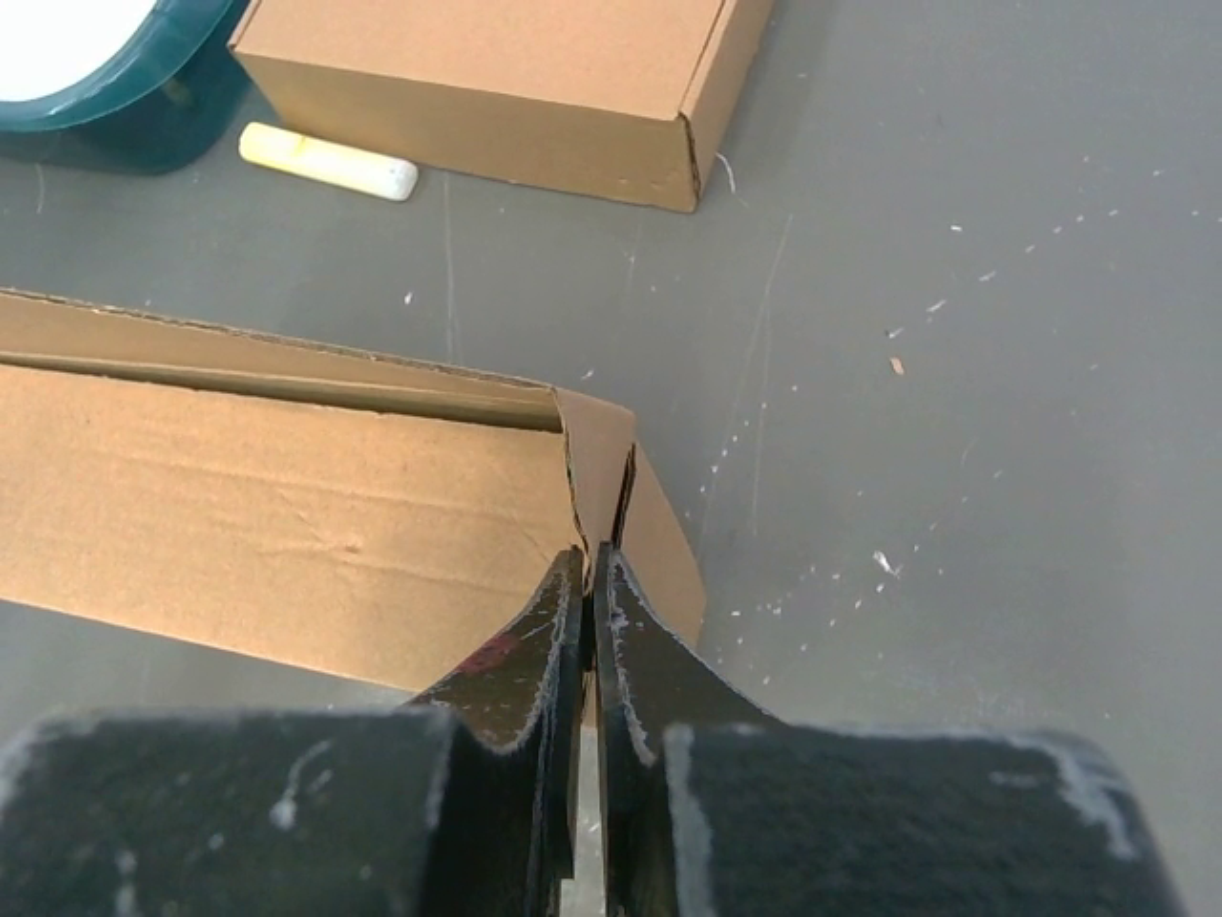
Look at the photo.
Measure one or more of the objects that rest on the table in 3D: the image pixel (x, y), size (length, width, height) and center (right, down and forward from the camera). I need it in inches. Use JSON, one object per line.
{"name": "yellow white tube", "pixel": [382, 176], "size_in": [4.6, 1.0, 0.7], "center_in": [-6.4, -6.6, 16.9]}

